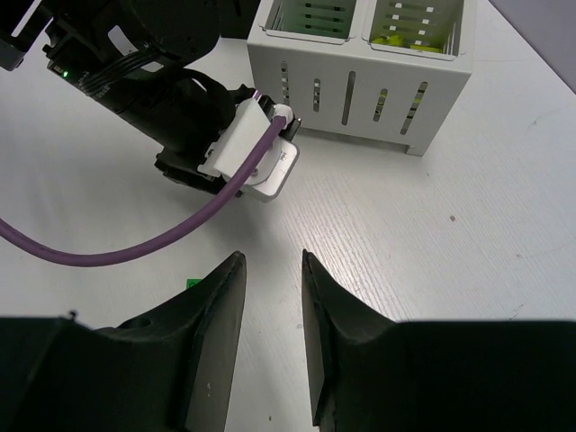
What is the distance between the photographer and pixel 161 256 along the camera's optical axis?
1.230 ft

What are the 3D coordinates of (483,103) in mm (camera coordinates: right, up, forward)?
(235, 142, 420)

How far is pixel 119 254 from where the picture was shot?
0.193m

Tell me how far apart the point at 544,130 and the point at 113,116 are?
1.698ft

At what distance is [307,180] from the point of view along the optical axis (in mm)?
397

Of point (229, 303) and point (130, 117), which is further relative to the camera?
point (130, 117)

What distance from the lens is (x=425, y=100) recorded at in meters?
0.317

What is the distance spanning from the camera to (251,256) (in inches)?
14.58

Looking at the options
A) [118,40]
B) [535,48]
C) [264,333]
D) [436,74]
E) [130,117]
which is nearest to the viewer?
[118,40]

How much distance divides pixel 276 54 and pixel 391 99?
113 millimetres

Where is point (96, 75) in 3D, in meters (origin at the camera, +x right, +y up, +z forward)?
(-0.113, 0.086, 0.206)

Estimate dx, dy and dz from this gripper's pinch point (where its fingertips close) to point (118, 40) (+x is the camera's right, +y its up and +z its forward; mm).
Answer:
(-84, 113, 36)

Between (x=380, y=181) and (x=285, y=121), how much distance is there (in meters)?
0.208

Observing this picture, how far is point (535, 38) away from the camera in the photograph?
437 millimetres

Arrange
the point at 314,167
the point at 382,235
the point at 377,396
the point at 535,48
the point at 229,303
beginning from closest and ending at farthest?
1. the point at 377,396
2. the point at 229,303
3. the point at 382,235
4. the point at 314,167
5. the point at 535,48

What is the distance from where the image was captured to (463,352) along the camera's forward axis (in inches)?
1.25

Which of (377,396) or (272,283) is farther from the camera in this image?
(272,283)

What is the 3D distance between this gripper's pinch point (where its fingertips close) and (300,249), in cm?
22.2

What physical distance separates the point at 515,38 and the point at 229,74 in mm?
371

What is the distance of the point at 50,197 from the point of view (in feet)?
1.331

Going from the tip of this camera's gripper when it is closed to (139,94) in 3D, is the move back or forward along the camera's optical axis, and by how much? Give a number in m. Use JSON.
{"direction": "forward", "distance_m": 0.076}

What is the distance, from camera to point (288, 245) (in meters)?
0.373

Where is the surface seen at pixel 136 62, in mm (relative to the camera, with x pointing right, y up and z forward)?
(-85, 89, 196)

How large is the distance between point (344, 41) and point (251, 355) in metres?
0.294

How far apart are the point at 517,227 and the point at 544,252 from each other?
0.116ft

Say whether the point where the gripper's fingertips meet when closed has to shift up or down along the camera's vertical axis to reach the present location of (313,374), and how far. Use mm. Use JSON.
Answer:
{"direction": "down", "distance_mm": 26}

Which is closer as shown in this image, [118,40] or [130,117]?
[118,40]
